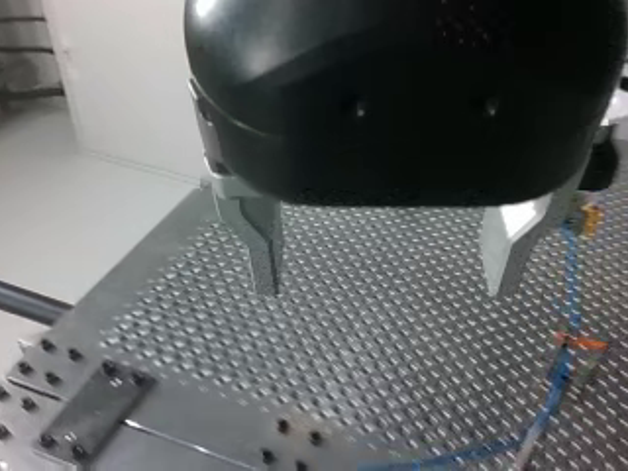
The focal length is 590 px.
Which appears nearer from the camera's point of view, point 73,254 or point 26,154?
point 73,254

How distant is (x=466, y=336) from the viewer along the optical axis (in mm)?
595

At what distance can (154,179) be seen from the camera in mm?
2021

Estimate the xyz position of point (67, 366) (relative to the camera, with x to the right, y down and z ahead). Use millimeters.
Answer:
(-224, 119, 554)

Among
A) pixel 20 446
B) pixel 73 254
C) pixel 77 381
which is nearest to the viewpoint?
pixel 20 446

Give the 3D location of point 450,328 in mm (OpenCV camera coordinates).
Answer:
(140, 95, 602)

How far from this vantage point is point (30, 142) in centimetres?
219.3

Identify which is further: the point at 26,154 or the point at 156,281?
the point at 26,154

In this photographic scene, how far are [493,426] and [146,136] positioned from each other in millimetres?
1635

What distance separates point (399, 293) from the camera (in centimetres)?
64.0

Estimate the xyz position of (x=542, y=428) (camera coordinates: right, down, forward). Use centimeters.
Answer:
(17.3, 14.6, 44.1)

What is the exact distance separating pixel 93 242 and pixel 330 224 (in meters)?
1.224

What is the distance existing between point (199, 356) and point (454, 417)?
0.242 meters

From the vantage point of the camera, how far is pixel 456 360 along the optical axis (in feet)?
1.868

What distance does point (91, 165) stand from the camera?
2078mm

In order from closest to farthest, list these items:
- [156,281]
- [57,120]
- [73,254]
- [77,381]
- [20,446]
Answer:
[20,446] → [77,381] → [156,281] → [73,254] → [57,120]

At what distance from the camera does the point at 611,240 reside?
723 mm

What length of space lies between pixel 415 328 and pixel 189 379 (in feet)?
0.743

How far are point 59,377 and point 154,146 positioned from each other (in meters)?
1.476

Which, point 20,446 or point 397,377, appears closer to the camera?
point 20,446

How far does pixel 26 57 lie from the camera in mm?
2245

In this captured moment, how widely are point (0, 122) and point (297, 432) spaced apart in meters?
2.208

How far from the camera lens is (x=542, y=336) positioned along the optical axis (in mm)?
596
